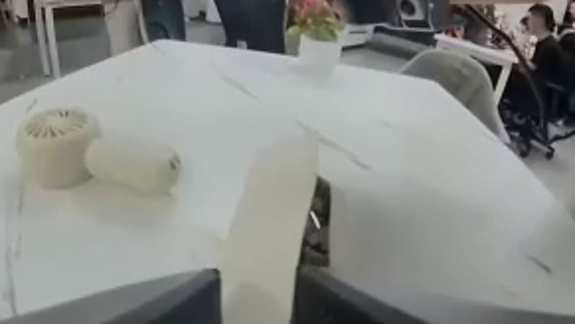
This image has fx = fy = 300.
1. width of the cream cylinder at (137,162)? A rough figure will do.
Best guess: 4 cm.
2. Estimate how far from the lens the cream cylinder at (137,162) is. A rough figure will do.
Around 20 cm.
